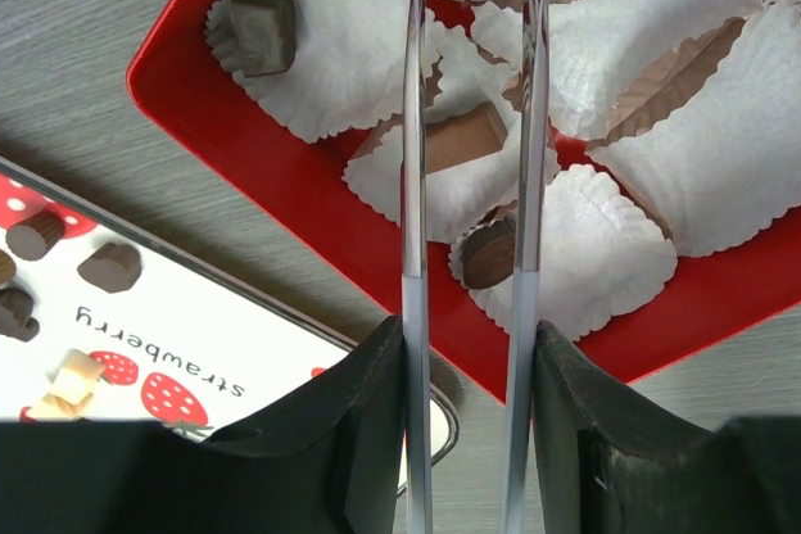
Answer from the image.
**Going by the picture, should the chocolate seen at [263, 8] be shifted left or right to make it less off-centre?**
right

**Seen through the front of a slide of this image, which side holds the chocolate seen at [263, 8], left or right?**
left

